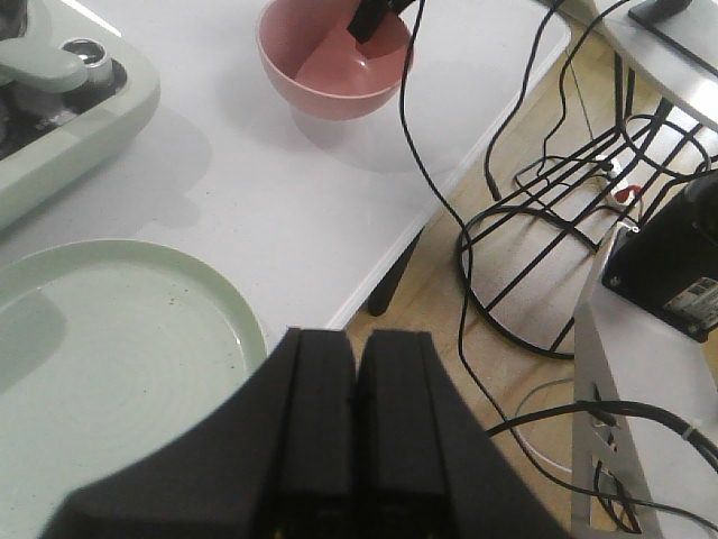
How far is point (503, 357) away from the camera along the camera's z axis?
4.399ft

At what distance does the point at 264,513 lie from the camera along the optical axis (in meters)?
0.066

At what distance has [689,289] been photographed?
42.9cm

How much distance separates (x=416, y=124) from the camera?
0.538 m

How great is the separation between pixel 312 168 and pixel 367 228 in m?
0.073

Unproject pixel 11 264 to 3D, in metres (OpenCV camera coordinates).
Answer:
(-0.207, 0.012, 0.329)

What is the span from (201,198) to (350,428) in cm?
36.6

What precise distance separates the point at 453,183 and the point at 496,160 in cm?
134.1

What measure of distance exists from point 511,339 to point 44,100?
1.211 meters

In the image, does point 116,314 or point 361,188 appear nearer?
point 116,314

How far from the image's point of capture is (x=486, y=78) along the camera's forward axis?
0.614 m

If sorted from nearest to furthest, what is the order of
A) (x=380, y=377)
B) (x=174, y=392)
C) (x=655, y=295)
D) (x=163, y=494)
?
(x=163, y=494)
(x=380, y=377)
(x=174, y=392)
(x=655, y=295)

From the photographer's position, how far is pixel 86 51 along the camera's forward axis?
1.216 feet

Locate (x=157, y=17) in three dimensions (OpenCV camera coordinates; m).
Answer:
(-0.195, -0.219, 0.536)

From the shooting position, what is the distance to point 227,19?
1.839 feet

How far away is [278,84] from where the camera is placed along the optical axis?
1.465 ft

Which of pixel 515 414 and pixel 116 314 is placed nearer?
pixel 116 314
